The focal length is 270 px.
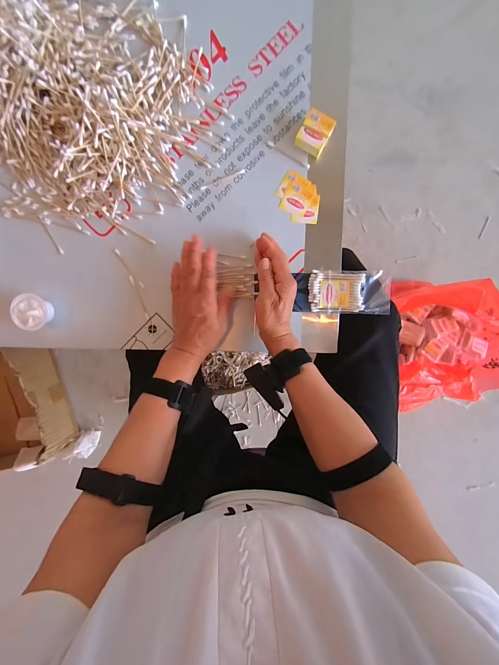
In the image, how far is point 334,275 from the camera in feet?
1.33

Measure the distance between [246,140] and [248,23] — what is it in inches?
6.37

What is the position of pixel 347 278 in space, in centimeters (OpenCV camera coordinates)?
(14.8, -8.1, 40.4)

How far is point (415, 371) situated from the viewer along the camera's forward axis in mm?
633

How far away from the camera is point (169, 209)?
0.41 metres

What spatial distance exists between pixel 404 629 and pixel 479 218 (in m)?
1.06

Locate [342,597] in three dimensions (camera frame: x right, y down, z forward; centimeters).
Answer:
(5.9, 16.8, 17.0)

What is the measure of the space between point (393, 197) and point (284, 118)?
1.980ft

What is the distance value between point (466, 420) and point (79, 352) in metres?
1.31

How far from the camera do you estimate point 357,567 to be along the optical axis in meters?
0.19

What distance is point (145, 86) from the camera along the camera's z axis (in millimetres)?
371

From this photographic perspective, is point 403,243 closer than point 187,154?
No

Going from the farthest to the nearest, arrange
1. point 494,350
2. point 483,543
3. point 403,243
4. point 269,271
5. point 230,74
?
point 483,543 > point 403,243 > point 494,350 > point 230,74 > point 269,271

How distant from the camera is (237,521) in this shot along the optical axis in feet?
0.72

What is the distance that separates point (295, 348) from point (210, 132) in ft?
1.12

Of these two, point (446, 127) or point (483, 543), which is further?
point (483, 543)

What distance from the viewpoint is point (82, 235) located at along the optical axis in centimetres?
41.2

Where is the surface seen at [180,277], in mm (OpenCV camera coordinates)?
(-98, -78, 380)

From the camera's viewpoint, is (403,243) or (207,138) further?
(403,243)

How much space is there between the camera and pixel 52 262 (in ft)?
1.38

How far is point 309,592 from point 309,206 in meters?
0.43

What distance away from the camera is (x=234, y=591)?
174 millimetres

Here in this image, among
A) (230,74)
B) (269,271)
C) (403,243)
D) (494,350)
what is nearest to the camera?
(269,271)
